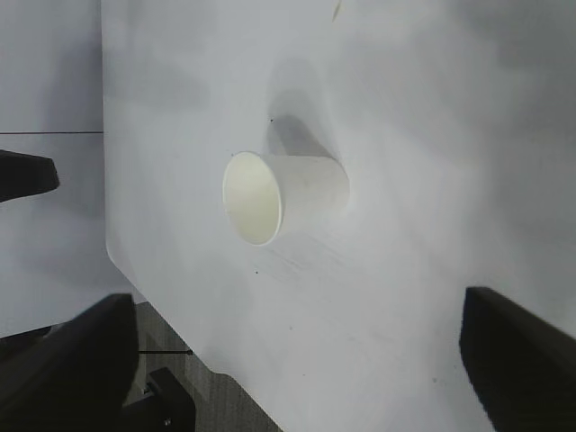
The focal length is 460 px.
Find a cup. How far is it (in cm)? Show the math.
Pixel: (256, 177)
Opposite edges: (225, 211), (334, 161)
Size in the image = √((334 - 225)² + (211 - 161)²) = 120 px
Real size ≈ 9.0 cm
Depth = focal length × real size / size in the image = 460 × 9.0 / 120 = 34.5 cm
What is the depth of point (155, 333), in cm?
238.6
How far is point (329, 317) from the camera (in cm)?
37.8
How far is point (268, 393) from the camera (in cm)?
44.7
